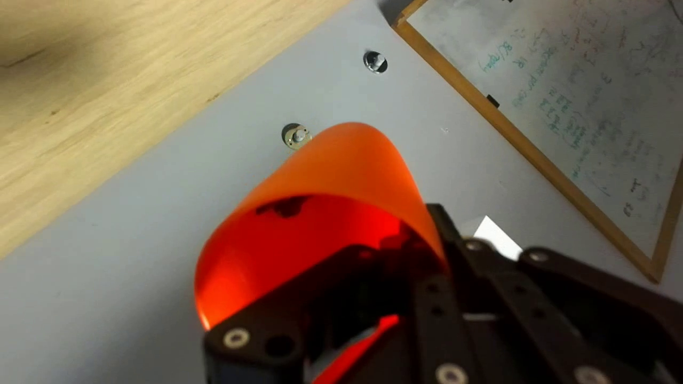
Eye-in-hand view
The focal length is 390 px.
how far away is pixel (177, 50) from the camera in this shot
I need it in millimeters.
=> 388
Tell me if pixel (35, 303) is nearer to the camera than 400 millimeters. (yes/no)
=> no
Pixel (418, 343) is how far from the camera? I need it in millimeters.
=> 77
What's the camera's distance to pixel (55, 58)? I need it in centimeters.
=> 26.9
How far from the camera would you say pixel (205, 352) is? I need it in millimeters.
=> 81
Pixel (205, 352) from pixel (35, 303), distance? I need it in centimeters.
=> 57.3
